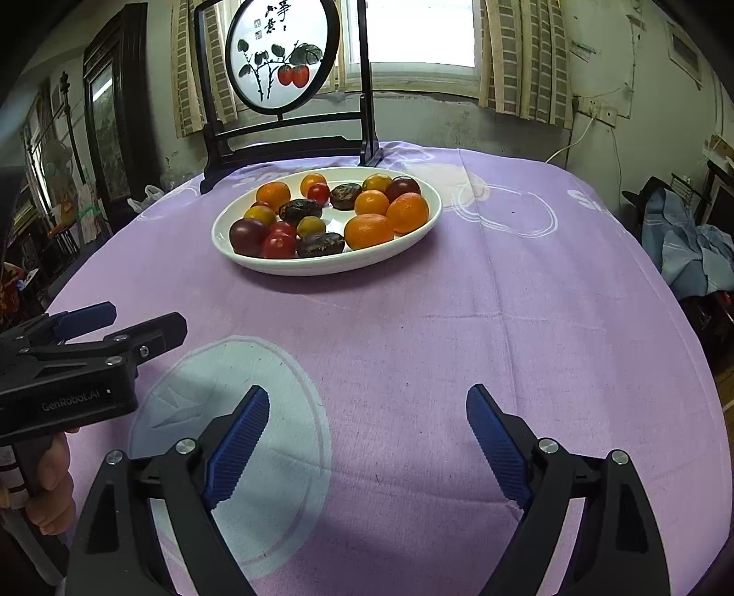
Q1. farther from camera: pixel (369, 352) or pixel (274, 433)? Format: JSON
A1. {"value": "pixel (369, 352)"}

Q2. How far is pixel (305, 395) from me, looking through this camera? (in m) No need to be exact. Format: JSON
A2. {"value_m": 0.17}

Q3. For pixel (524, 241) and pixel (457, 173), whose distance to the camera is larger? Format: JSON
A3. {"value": "pixel (457, 173)"}

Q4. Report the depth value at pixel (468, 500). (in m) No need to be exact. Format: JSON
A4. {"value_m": 0.12}

